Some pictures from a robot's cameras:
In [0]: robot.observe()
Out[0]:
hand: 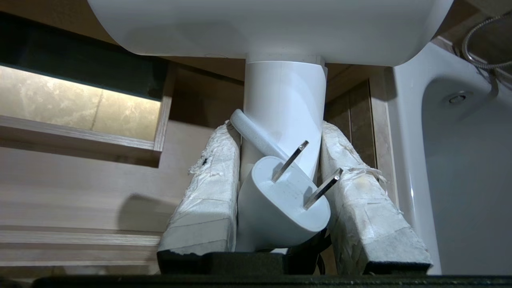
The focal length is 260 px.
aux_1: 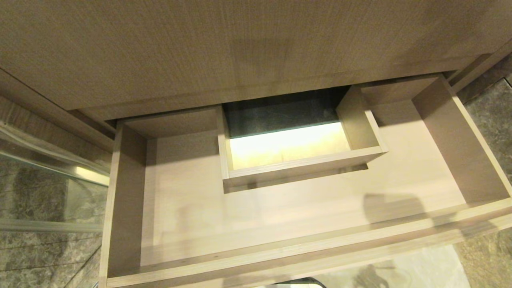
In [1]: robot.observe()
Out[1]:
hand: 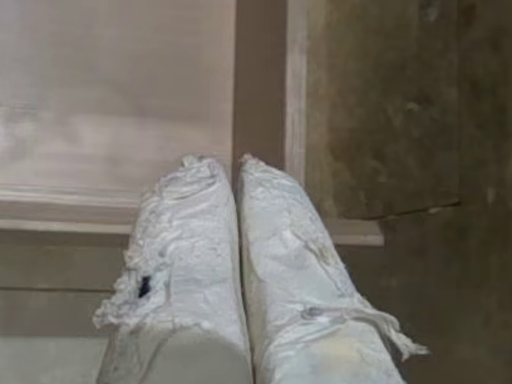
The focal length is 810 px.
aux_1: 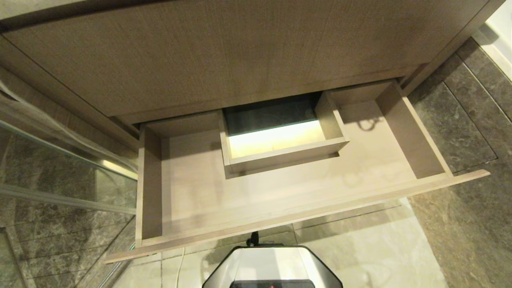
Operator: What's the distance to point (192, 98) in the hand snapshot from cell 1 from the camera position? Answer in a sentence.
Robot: The camera is 0.782m from point (192, 98) in the hand snapshot from cell 1.
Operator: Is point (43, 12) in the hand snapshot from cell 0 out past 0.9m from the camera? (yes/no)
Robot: No.
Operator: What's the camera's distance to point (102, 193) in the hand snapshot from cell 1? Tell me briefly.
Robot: Maybe 0.734m.
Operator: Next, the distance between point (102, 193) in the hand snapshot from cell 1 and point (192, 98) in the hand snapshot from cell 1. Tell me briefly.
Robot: Around 0.131m.
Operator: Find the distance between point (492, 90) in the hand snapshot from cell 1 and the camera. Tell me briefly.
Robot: Roughly 0.646m from the viewpoint.
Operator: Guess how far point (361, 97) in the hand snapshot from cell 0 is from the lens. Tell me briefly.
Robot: Somewhere near 0.567m.
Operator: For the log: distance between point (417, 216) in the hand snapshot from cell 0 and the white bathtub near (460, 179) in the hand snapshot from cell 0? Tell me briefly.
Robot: roughly 0.784m
